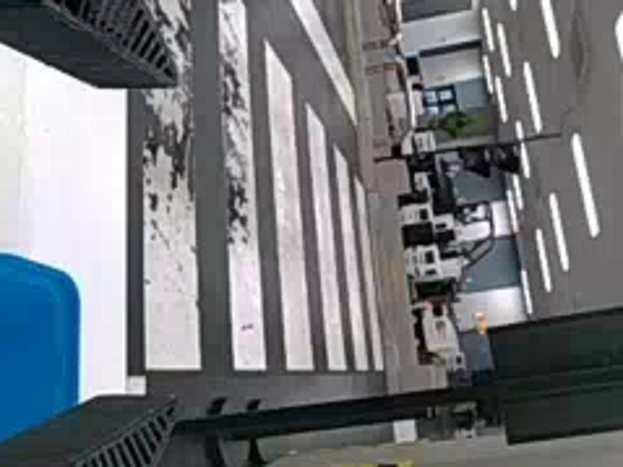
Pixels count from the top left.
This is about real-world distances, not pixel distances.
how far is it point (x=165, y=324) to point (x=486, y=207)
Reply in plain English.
Somewhere around 6.80 m.
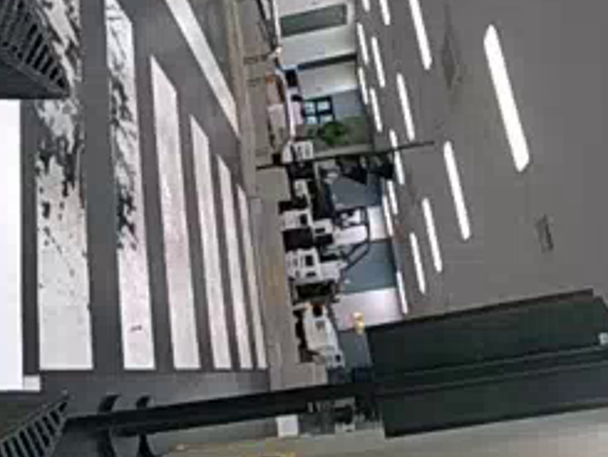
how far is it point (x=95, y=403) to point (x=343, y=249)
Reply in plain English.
Somewhere around 6.57 m.
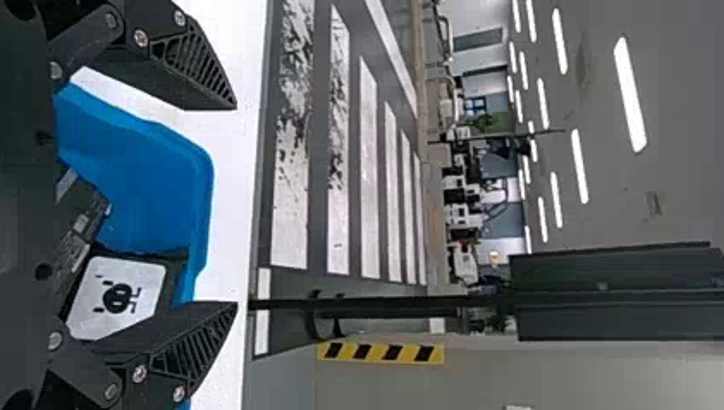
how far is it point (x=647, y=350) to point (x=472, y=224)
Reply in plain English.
Somewhere around 6.64 m.
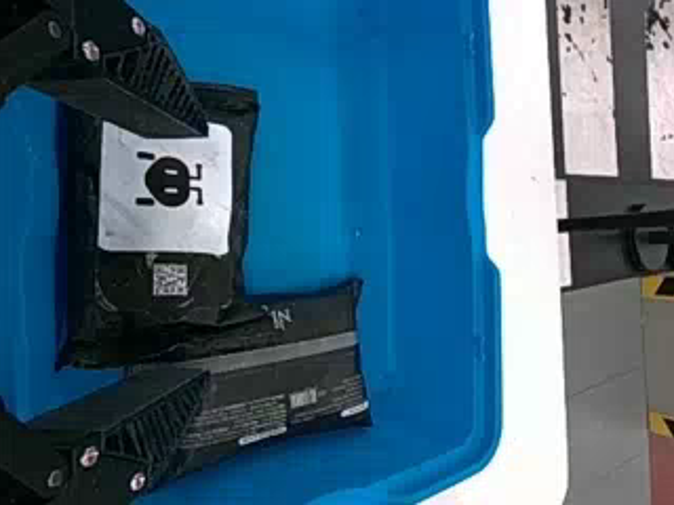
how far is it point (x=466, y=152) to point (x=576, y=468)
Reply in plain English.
Somewhere around 1.86 m.
